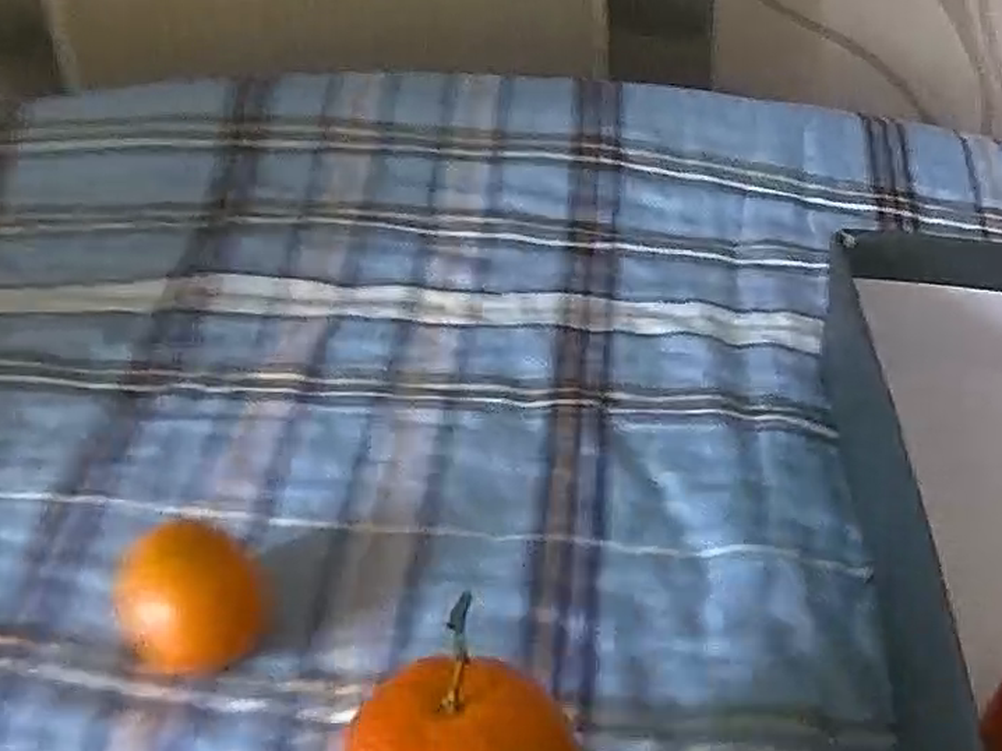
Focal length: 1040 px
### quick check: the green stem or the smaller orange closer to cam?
green stem

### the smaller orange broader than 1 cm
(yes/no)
yes

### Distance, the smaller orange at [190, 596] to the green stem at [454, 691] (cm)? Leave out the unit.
9.0

